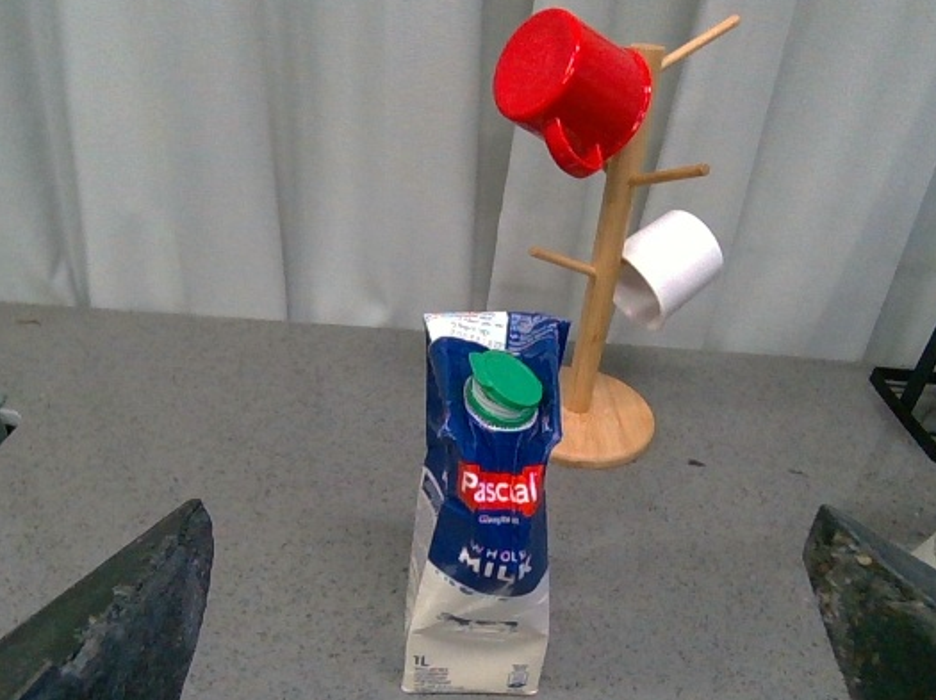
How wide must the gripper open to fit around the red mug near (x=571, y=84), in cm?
9.2 centimetres.

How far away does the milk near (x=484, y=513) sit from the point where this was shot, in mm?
288 millimetres.

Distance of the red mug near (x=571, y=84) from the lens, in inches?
15.4 inches.

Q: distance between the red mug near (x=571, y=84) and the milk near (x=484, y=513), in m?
0.249 metres.

